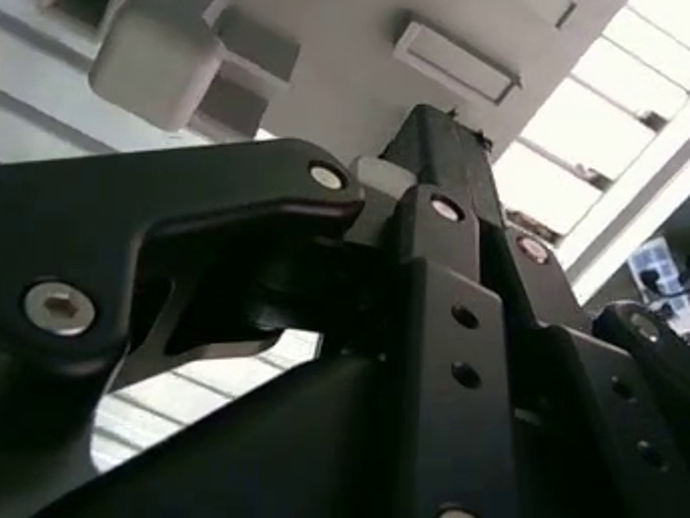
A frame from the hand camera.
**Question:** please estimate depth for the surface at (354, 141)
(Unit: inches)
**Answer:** 14.9 inches.

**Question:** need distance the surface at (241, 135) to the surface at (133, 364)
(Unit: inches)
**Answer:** 9.8 inches.

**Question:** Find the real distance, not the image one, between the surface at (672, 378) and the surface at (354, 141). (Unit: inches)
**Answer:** 11.0 inches.

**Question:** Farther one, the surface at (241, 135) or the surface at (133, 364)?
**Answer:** The surface at (241, 135).

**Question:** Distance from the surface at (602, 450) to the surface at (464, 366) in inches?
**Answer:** 0.7 inches.

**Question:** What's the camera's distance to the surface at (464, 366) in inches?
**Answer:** 3.5 inches.

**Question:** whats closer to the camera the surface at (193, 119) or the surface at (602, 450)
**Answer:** The surface at (602, 450).

